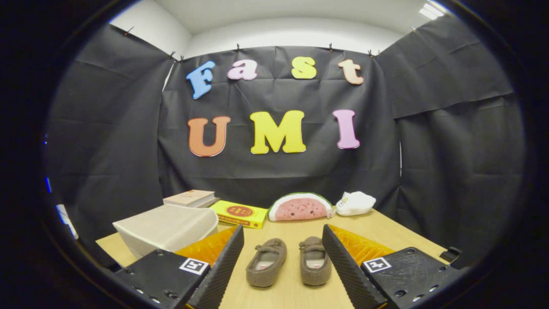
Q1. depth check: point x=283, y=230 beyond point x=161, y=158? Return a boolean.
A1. false

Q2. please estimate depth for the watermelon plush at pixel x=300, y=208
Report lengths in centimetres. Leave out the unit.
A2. 68.8

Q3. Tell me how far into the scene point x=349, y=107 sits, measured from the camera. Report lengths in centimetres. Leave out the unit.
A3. 100.3

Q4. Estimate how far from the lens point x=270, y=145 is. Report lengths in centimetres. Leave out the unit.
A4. 103.9

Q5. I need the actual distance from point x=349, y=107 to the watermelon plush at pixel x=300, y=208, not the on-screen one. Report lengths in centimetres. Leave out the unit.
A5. 83.1

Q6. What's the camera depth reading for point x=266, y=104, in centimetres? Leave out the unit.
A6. 105.6

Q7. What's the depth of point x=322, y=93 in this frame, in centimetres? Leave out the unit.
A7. 103.7

